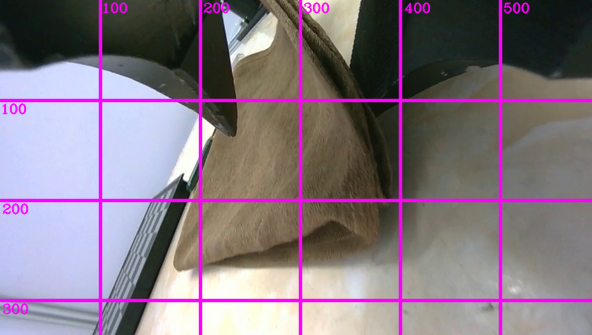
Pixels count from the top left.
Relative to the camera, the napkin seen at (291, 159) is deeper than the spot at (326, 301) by 0.055 m.
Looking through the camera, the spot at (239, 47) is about 0.637 m away.
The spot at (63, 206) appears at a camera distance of 0.713 m.
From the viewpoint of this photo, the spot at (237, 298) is 0.178 m away.
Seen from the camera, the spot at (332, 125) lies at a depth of 0.142 m.
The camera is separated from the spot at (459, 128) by 0.096 m.
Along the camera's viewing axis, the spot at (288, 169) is 0.167 m out.
